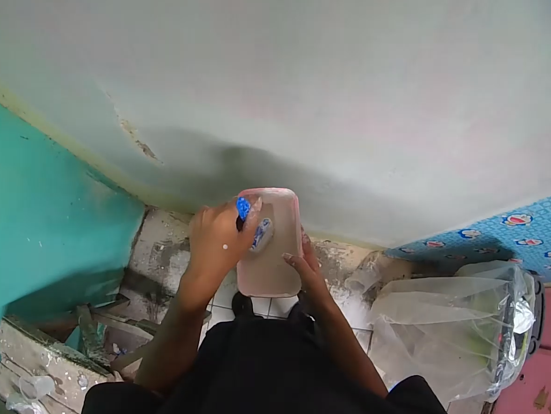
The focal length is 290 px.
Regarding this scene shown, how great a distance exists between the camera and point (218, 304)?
56.70 inches

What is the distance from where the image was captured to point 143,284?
1.480 m

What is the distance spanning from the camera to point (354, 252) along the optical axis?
5.090 feet

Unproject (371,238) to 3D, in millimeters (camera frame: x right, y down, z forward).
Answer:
(432, 128, 1219)

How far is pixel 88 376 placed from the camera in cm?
48.3

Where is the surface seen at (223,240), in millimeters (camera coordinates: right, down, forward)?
(-67, 42, 362)

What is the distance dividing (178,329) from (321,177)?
1.797 ft

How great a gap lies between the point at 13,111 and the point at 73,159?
1.079ft

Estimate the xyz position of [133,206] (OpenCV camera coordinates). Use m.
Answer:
(-0.735, -0.018, 1.365)

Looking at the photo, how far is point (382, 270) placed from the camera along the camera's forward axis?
1501 mm

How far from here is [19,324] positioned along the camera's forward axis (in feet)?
1.686

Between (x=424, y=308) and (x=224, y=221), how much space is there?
898 mm

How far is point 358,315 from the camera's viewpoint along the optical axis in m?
1.450

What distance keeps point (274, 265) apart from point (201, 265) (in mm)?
177

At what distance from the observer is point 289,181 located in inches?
32.88

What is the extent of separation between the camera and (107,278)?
123.2 centimetres
